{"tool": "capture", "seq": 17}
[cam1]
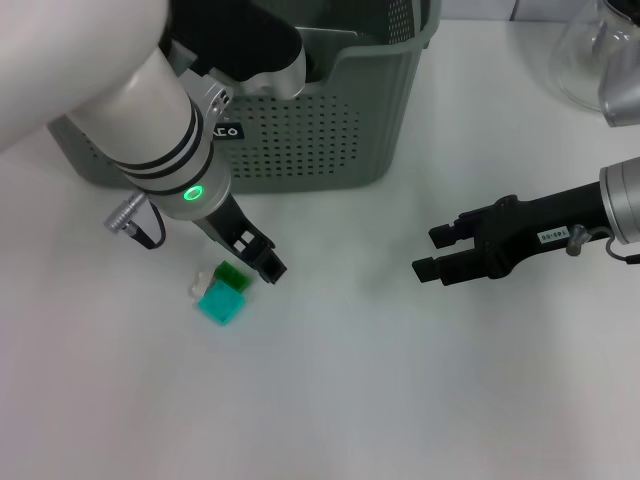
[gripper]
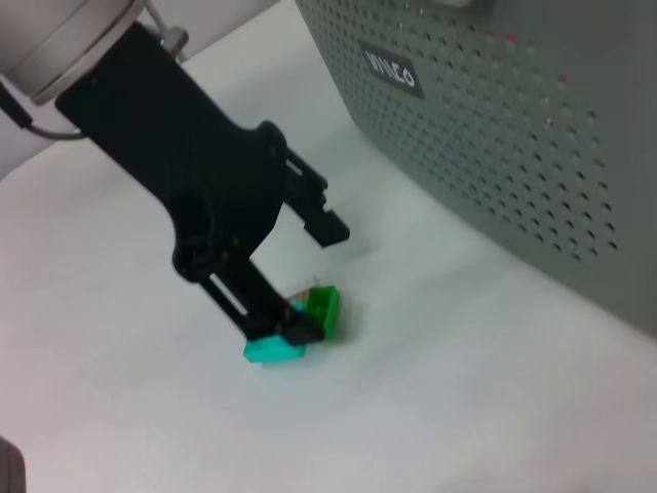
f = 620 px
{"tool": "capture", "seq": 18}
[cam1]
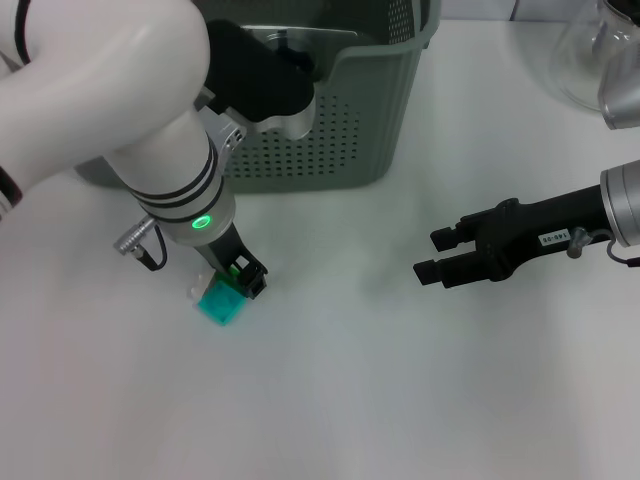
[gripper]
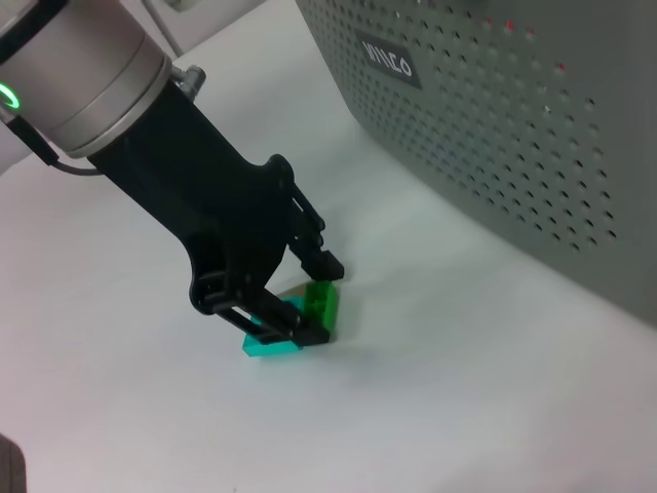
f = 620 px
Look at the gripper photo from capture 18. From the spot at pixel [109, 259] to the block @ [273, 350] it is 20.5 centimetres.
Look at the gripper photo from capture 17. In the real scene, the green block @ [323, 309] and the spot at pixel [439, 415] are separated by 9.2 centimetres, point to point.
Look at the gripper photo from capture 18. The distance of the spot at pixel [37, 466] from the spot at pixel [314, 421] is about 18.1 centimetres.
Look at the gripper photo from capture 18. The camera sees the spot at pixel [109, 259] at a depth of 48.4 centimetres.
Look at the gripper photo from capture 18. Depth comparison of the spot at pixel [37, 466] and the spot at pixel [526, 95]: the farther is the spot at pixel [37, 466].
